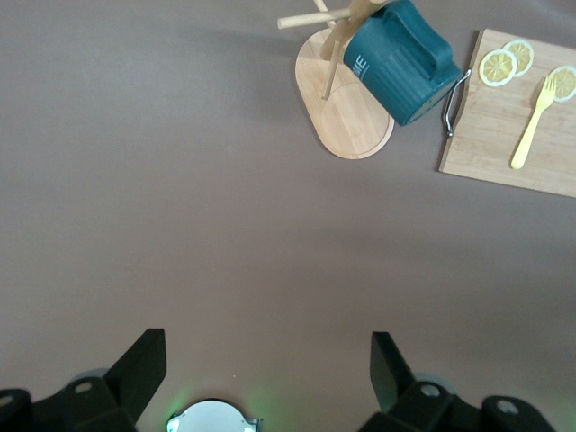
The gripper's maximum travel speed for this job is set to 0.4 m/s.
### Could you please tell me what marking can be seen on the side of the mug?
There is light-coloured lettering on the side of the mug.

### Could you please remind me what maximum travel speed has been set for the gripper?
The gripper's maximum travel speed is set to 0.4 m/s.

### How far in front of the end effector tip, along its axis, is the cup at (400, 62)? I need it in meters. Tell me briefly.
About 0.184 m.

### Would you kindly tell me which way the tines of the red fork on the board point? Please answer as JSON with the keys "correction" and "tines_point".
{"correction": "The fork is yellow, not red.", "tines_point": "towards the top of the photo"}

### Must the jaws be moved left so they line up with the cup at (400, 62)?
no

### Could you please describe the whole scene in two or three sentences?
A robot's wrist camera looks down on a plain grey-brown surface, with dark gripper parts and a pale rounded object along the bottom edge. Near the top, a blue-green mug hangs on a wooden stand with a rounded base. At the upper right, a wooden board holds lemon slices and a yellow fork.

